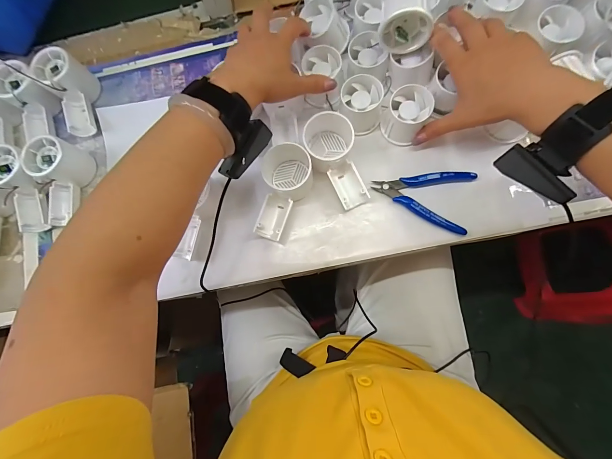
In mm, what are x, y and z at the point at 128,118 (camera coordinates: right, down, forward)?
(-266, -166, 427)

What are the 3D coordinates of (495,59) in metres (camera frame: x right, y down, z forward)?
(0.185, -0.166, 0.278)

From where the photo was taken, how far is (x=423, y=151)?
1.237 feet

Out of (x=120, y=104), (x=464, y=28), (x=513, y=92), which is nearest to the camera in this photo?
(x=513, y=92)

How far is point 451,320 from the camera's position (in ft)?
1.532

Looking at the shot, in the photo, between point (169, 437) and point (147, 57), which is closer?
point (169, 437)

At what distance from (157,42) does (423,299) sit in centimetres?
59.0

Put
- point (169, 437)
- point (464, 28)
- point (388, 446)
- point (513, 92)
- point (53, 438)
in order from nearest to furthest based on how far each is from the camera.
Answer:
point (53, 438) < point (388, 446) < point (513, 92) < point (464, 28) < point (169, 437)

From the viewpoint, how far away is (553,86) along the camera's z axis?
0.816ft

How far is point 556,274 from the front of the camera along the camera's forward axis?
837 mm

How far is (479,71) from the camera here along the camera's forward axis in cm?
28.9

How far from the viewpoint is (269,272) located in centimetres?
37.2

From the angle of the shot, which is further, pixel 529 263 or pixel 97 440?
pixel 529 263

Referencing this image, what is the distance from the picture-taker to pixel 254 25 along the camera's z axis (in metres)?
0.335

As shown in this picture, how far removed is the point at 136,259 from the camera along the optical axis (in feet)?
0.669

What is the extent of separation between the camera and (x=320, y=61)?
370 mm

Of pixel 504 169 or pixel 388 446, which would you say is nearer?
pixel 388 446

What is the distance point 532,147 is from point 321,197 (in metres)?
0.223

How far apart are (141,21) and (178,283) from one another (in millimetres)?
431

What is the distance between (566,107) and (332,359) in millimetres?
349

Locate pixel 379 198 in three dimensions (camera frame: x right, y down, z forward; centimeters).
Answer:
(9.4, -4.0, 36.7)

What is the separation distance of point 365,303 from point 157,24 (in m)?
0.578

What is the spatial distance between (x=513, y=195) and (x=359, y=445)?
1.097 ft
